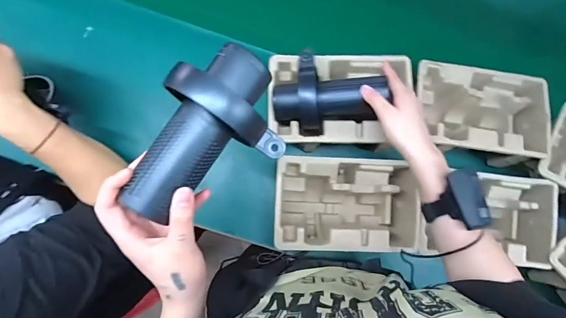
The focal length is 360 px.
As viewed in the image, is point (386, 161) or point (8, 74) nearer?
point (8, 74)

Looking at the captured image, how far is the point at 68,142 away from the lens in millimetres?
505

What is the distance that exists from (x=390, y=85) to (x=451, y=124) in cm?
23.9

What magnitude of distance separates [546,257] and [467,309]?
40.5 centimetres

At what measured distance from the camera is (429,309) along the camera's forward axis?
258 mm

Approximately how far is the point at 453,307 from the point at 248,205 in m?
0.437

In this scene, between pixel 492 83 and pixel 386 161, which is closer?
pixel 386 161

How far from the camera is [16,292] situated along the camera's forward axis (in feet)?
1.371

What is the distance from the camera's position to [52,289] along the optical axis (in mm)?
449

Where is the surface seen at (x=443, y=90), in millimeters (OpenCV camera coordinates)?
(276, -117, 602)

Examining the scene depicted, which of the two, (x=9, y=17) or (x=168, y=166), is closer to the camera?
(x=168, y=166)

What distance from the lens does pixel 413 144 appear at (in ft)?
1.498

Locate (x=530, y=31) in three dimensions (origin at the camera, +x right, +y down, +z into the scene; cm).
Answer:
(83.3, -43.0, 117.4)

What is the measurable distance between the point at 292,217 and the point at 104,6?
1.630ft

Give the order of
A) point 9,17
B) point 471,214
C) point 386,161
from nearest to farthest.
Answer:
point 471,214 → point 386,161 → point 9,17

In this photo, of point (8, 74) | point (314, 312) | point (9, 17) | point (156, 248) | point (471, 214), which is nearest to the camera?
point (314, 312)

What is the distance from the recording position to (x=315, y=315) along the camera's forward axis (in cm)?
28.2

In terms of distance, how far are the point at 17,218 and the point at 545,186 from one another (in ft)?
2.618

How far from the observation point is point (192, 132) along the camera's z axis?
314 mm

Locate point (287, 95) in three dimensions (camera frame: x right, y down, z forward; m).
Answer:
(0.008, -0.093, 0.536)

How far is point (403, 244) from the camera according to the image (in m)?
0.593

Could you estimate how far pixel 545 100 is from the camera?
569 millimetres

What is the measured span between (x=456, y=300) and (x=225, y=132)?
243mm
